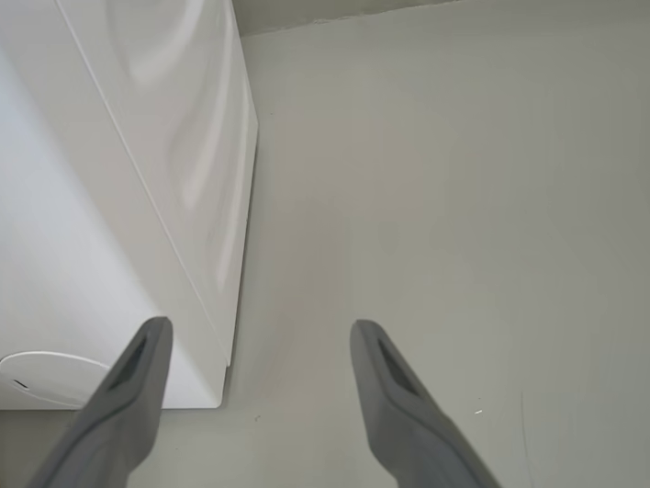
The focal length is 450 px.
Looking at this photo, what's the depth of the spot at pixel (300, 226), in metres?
0.506 metres.
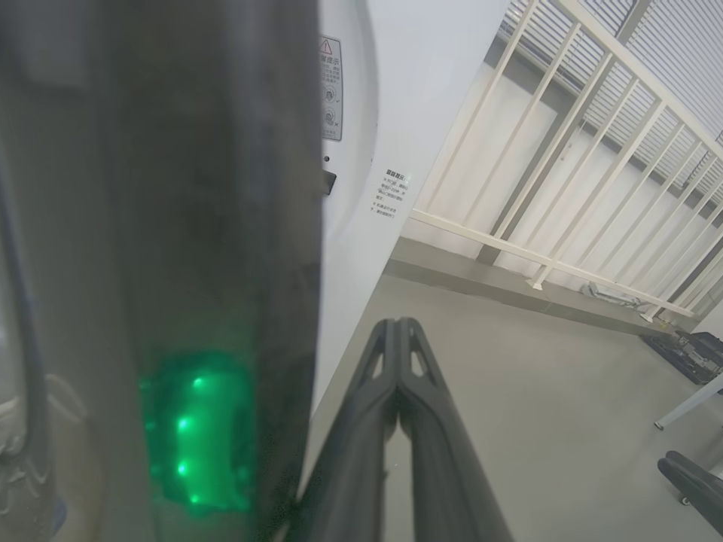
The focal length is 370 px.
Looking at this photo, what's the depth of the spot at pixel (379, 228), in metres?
0.378 metres.
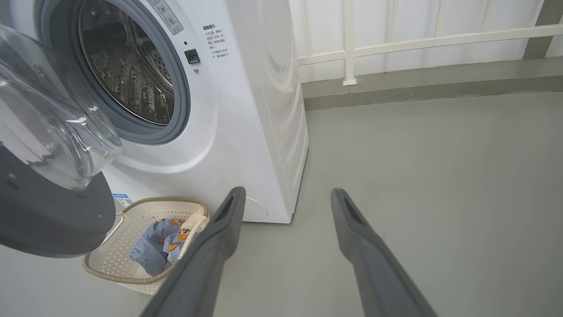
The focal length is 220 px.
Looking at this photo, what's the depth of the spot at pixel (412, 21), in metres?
0.931 metres.
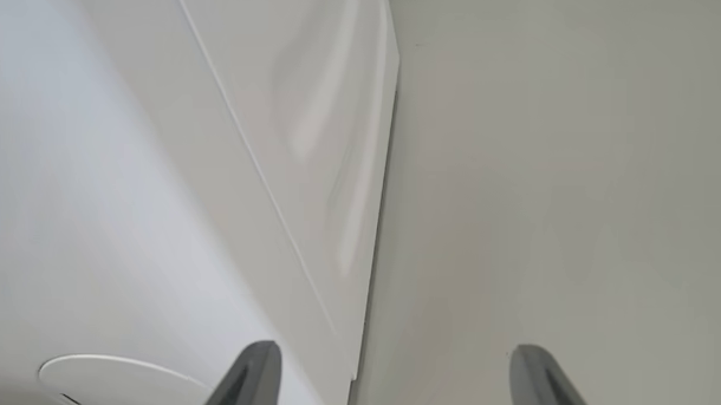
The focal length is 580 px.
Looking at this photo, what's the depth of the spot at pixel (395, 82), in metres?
0.588 metres.
